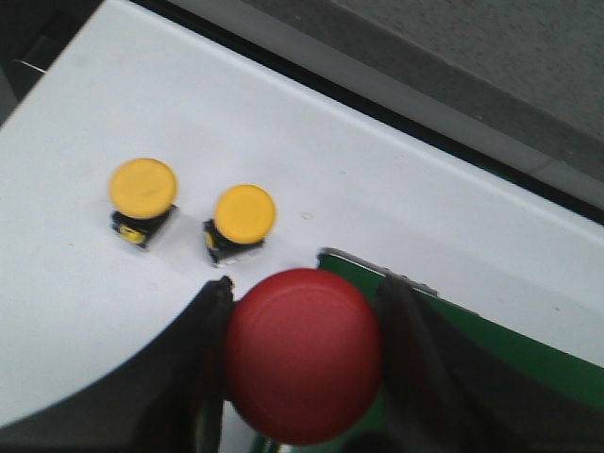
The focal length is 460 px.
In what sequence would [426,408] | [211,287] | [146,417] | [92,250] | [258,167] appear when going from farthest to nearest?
[258,167] → [92,250] → [211,287] → [426,408] → [146,417]

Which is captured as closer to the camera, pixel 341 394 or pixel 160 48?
pixel 341 394

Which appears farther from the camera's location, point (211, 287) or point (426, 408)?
point (211, 287)

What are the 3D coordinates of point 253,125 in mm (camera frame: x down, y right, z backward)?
(-67, -42, -389)

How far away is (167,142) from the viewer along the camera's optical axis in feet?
1.196

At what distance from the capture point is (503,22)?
371 mm

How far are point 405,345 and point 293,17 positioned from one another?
0.313m

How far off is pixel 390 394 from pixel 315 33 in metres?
0.312

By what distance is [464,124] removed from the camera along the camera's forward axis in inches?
15.82

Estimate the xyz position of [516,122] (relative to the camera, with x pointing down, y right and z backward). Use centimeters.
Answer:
(-6.6, 16.9, -36.9)

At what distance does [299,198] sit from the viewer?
37.7 cm

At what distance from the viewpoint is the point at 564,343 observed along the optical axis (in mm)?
393

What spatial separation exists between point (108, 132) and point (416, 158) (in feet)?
0.855

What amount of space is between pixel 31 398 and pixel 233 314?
0.794 ft

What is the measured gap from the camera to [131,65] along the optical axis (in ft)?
1.246

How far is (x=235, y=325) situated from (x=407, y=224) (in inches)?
12.03

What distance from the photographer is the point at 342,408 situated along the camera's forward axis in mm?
101

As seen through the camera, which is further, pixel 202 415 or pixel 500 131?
pixel 500 131

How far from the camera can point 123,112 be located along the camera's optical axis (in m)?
0.364

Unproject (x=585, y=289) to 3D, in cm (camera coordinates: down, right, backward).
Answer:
(7.5, 25.3, -41.8)

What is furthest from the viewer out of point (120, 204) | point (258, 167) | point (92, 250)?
point (258, 167)

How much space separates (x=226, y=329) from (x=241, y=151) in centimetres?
28.1

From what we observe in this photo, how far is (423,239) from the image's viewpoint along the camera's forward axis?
1.291ft
